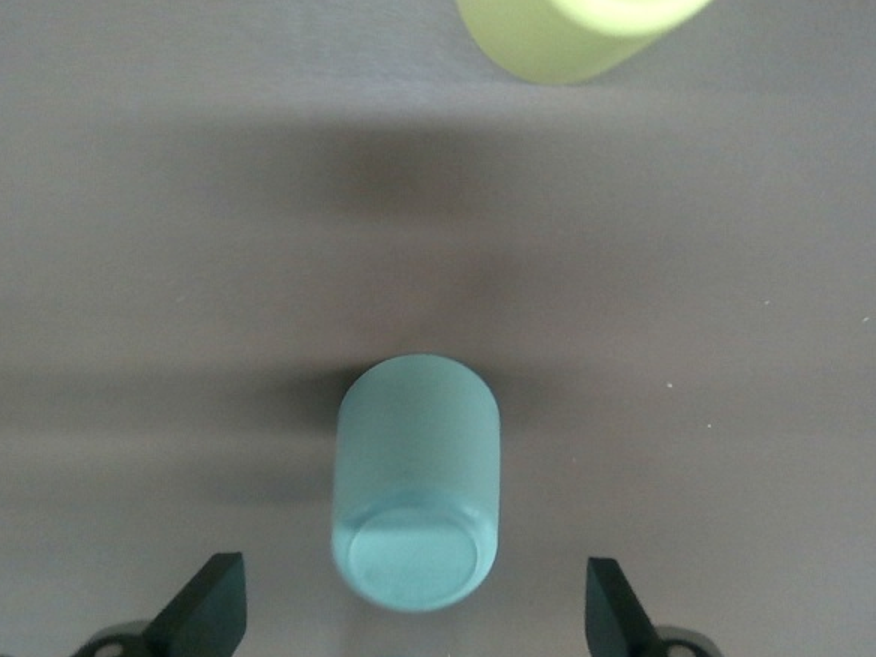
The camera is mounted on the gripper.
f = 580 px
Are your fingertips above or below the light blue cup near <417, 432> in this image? Below
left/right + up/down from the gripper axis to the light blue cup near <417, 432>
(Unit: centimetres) Left 0.4 centimetres / up 2.8 centimetres
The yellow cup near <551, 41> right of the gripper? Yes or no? Yes
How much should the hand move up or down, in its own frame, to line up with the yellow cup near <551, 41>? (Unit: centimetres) Up 14.7 centimetres
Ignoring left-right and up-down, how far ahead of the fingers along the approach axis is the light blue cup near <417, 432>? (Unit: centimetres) Approx. 5.0 centimetres
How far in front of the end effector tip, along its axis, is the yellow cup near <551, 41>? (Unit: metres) Approx. 0.011 metres
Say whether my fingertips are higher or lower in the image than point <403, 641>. Higher
